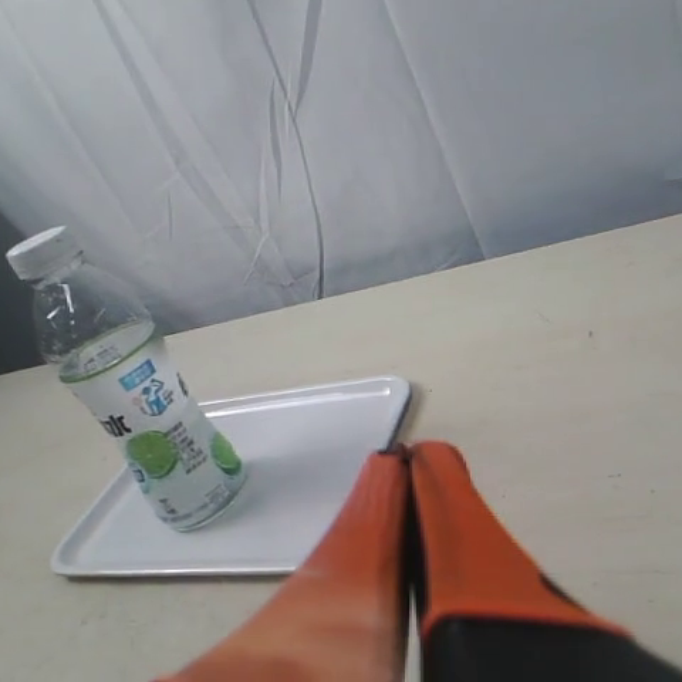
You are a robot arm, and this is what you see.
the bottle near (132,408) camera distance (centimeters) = 46.7
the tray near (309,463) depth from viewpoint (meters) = 0.534
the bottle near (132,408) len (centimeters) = 22.8
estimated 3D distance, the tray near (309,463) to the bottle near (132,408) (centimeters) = 13.6
